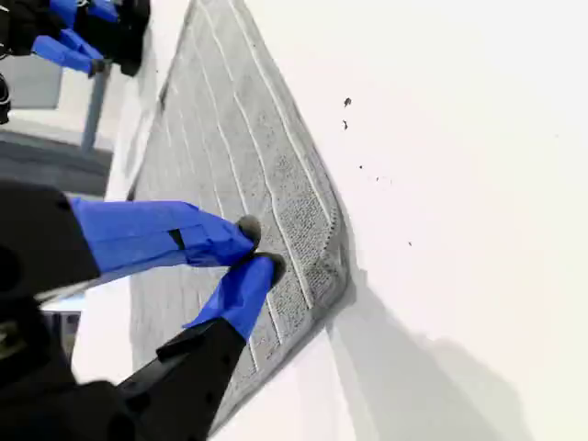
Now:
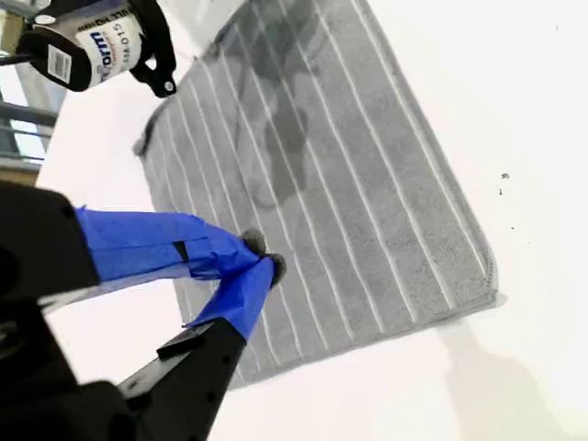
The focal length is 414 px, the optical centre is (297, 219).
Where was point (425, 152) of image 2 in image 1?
[281, 115]
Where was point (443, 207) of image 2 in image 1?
[297, 171]
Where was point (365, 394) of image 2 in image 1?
out of view
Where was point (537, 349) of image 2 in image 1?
[409, 348]
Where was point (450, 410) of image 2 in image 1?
out of view
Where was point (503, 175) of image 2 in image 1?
[346, 102]
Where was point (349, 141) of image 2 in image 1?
[230, 138]
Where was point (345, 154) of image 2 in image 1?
[227, 154]
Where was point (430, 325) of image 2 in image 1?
[292, 343]
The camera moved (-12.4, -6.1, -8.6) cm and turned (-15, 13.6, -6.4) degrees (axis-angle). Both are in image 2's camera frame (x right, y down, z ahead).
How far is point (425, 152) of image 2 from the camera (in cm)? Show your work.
Same point in image 1: (281, 115)
Lens distortion: small
Corrected for the turn = (281, 115) rotated by (15, -13.6, 6.4) degrees = (192, -26)
Parallax in x = 192 − 425 = -233 px
Pixels from centre = 192 − 297 = -105 px
Depth = (focal length × move right − pixels from centre × move ahead) ÷ parallax = (414 × (-12.4) − (-105) × (-8.6)) ÷ (-233) = (-5133.6 − 903) ÷ (-233) = -6036.6 ÷ (-233) = 25.9 cm
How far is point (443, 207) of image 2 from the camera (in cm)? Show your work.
Same point in image 1: (297, 171)
Lens distortion: small
Corrected for the turn = (297, 171) rotated by (15, -13.6, 6.4) degrees = (205, 46)
Parallax in x = 205 − 443 = -238 px
Pixels from centre = 205 − 297 = -92 px
Depth = (focal length × move right − pixels from centre × move ahead) ÷ parallax = (414 × (-12.4) − (-92) × (-8.6)) ÷ (-238) = (-5133.6 − 791.2) ÷ (-238) = -5924.8 ÷ (-238) = 24.9 cm
